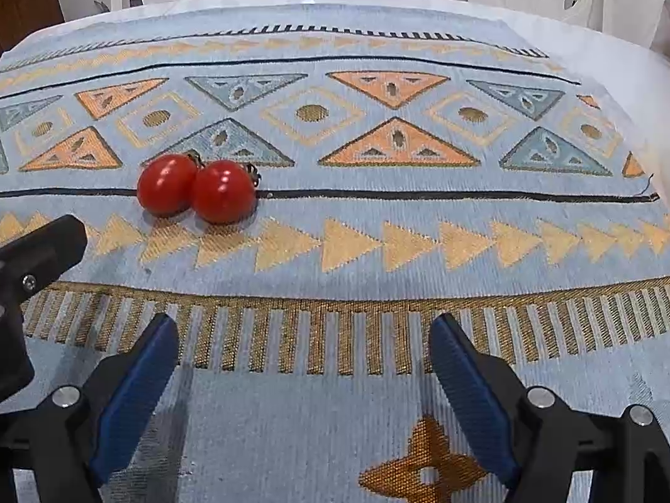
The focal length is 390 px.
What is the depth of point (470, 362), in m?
0.08
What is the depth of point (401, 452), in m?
0.11
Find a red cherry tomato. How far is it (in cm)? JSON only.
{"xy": [166, 181], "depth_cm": 17.0}
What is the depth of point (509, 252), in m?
0.16
